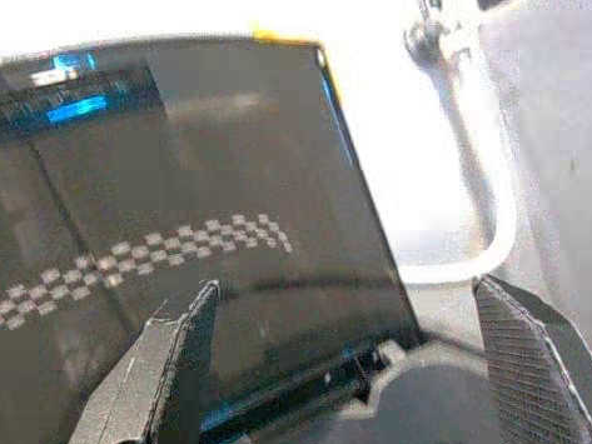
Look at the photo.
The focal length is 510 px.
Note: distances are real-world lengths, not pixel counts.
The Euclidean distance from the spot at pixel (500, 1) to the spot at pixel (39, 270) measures 64.3 centimetres.
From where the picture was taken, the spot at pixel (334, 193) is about 42.3 centimetres away.
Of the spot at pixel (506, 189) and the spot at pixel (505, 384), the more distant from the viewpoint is the spot at pixel (506, 189).
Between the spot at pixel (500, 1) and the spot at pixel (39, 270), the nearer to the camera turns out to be the spot at pixel (39, 270).
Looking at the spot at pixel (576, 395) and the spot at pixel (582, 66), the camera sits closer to the spot at pixel (576, 395).
